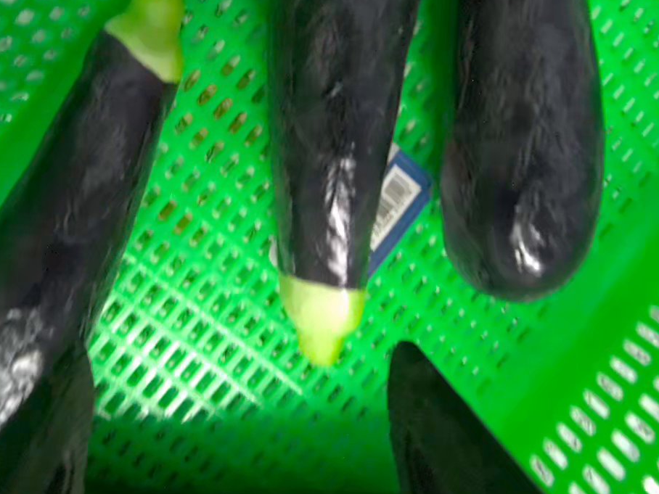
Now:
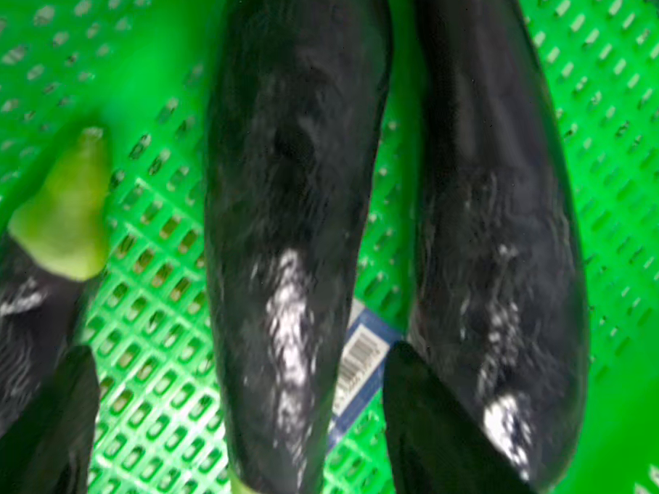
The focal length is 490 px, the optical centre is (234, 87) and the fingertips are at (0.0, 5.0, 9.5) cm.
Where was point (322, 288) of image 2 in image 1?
[379, 73]
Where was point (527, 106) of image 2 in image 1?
out of view
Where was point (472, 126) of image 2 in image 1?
out of view
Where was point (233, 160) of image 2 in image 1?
out of view
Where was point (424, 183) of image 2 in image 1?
[463, 10]
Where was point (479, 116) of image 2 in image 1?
out of view
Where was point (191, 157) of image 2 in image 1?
out of view
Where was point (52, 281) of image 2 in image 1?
[142, 74]
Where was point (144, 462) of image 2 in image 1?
[198, 286]
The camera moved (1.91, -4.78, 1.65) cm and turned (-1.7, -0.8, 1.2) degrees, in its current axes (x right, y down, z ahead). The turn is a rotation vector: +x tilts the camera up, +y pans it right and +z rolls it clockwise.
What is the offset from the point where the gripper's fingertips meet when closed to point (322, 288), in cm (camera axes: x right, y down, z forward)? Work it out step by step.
Same point in image 1: (379, 73)
Lens distortion: small
Corrected for the turn = (379, 73) rotated by (1.7, 0.8, -1.2) degrees = (386, 55)
Shift in y = 55 - 288 = -233 px
Pixels from centre = 55 - 87 = -32 px
Depth = (focal length × move down - pixels from centre × move ahead) / shift = (490 × (-4.78) - (-32) × 1.65) / (-233) = (-2342.2 - (-52.8)) / (-233) = -2289.4 / (-233) = 9.8 cm
Right of the camera ≈ 1.8 cm
Down from the camera ≈ 3.8 cm
Offset = (right, down, depth) - fingertips = (1.8, 3.8, 9.8) - (0.0, 5.0, 9.5) = (1.8, -1.2, 0.3) cm
Would closing now pinch that exact spot? maybe
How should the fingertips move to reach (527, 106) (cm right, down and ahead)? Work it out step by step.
Same point in image 1: out of view, so can't triangulate
Depth ≈ 10.6 cm
Right of the camera = (x - centre x) × depth / focal length = (527 - 234) × 10.6 / 490 = 6.3 cm
Down from the camera = (y - centre y) × depth / focal length = (106 - 87) × 10.6 / 490 = 0.4 cm
Offset = (right, down, depth) - fingertips = (6.3, 0.4, 10.6) - (0.0, 5.0, 9.5) = (6.3, -4.6, 1.1) cm
Would closing now pinch that exact spot? no
